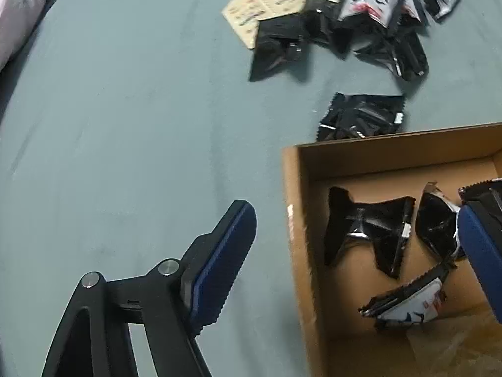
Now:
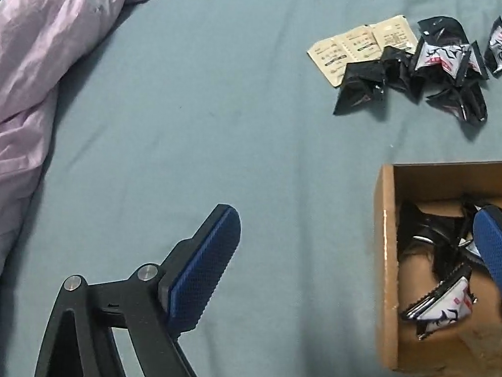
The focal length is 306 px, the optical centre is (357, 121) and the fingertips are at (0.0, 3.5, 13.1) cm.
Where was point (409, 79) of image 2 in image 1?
[332, 32]
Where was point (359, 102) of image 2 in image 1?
[275, 64]
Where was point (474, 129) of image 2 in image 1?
[412, 85]
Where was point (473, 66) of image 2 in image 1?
[409, 11]
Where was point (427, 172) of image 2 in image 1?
[347, 148]
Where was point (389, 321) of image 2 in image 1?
[310, 334]
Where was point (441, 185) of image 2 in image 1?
[367, 159]
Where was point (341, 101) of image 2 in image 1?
[255, 65]
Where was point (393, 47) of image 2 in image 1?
out of view
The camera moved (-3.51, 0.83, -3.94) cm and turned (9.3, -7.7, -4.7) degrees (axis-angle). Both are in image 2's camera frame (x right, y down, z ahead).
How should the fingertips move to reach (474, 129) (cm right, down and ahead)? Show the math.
In image 1: (412, 85)
Lens distortion: too large to triangulate
Depth: about 30.3 cm
Right of the camera: about 12.2 cm
Down from the camera: about 0.8 cm
Offset = (right, down, depth) - fingertips = (12.2, 0.8, 30.3) - (0.0, 3.5, 13.1) = (12.2, -2.7, 17.2) cm
Would closing now pinch that exact spot? no
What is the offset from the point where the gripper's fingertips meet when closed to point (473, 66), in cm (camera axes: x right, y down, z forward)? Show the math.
In image 1: (409, 11)
Lens distortion: too large to triangulate
Depth: about 32.2 cm
Right of the camera: about 12.9 cm
Down from the camera: about -6.2 cm
Offset = (right, down, depth) - fingertips = (12.9, -6.2, 32.2) - (0.0, 3.5, 13.1) = (12.9, -9.7, 19.1) cm
Would closing now pinch that exact spot? no
